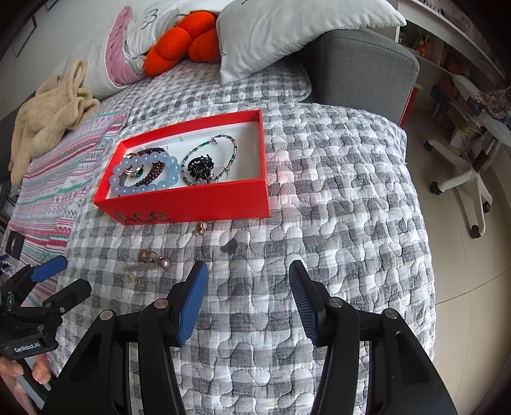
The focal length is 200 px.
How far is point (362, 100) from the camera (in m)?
0.27
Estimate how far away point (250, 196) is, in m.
0.15
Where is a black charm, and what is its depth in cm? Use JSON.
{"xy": [201, 166], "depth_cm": 16.2}
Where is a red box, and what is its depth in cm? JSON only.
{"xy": [236, 199], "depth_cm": 15.7}
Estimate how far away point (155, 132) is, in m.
0.20
